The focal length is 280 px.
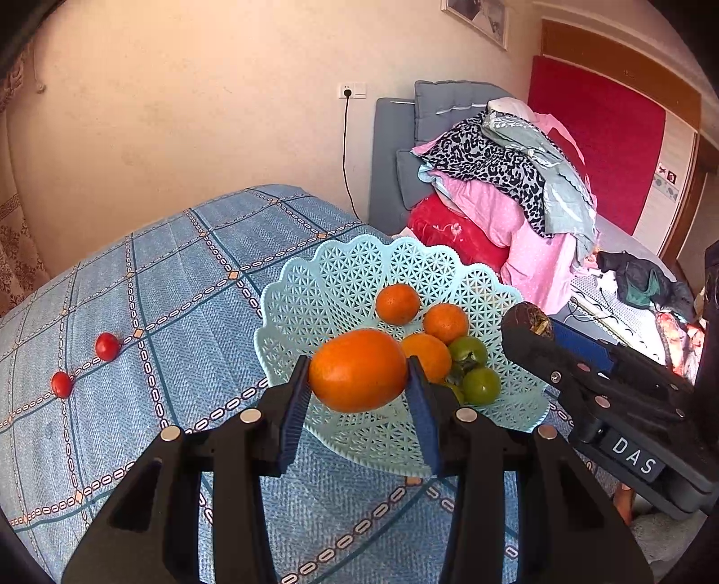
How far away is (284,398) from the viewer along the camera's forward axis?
89mm

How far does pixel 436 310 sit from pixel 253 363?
0.16 metres

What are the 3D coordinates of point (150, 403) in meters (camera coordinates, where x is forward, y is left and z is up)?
(0.171, 0.173, -0.091)

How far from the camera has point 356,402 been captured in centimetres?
10.1

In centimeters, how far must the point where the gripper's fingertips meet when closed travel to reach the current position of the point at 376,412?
7.1

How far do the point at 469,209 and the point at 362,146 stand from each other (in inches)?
26.10

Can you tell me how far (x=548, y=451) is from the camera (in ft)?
0.18

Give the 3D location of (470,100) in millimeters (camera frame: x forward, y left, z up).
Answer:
(1303, -711, 1210)

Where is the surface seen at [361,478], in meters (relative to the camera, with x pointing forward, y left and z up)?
(0.152, -0.003, -0.120)

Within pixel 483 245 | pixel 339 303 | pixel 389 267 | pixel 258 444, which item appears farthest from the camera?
pixel 483 245

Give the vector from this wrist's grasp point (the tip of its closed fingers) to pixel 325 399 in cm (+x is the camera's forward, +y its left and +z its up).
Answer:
(-2.8, 1.2, -0.6)

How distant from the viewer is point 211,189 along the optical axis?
0.97 m

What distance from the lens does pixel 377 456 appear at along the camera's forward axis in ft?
0.39

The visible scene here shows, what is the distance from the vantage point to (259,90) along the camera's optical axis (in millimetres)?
850

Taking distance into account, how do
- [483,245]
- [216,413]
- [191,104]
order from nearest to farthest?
[216,413] < [191,104] < [483,245]

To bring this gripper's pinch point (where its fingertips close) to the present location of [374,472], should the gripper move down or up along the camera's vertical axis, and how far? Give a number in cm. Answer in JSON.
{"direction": "down", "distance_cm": 8.2}

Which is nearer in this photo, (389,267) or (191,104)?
(389,267)

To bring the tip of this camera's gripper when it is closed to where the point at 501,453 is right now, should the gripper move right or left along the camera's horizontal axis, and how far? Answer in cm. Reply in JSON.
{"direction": "right", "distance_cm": 3.9}

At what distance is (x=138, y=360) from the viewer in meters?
0.20

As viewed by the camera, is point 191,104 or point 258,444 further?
point 191,104

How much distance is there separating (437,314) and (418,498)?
145 mm

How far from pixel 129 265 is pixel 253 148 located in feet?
2.99

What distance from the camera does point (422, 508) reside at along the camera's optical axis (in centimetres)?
13.5

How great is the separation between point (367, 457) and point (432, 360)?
91 mm

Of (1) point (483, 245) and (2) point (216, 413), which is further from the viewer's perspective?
(1) point (483, 245)

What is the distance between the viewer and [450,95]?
1.18 meters

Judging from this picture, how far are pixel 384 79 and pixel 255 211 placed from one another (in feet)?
4.31
